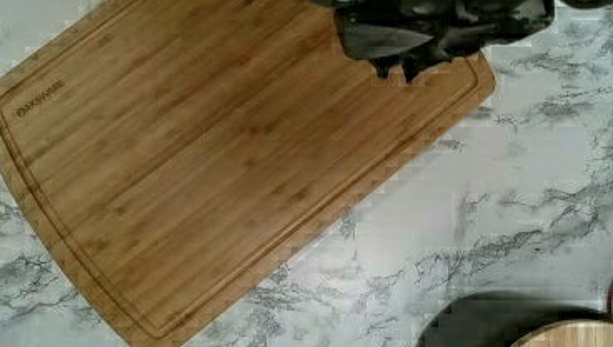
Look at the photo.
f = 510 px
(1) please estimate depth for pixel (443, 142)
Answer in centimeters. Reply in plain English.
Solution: Looking through the camera, pixel (443, 142) is about 48 centimeters away.
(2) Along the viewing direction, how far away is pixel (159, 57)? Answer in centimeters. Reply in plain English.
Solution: The z-distance from the camera to pixel (159, 57) is 48 centimeters.
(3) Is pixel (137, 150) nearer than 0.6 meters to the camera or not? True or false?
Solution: True.
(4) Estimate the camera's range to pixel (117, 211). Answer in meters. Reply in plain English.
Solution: In this image, the depth of pixel (117, 211) is roughly 0.46 meters.
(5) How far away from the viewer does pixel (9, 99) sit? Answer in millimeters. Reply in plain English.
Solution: From where the picture was taken, pixel (9, 99) is about 474 millimeters away.
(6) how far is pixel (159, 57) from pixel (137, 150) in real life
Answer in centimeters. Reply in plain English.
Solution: The direct distance between pixel (137, 150) and pixel (159, 57) works out to 9 centimeters.
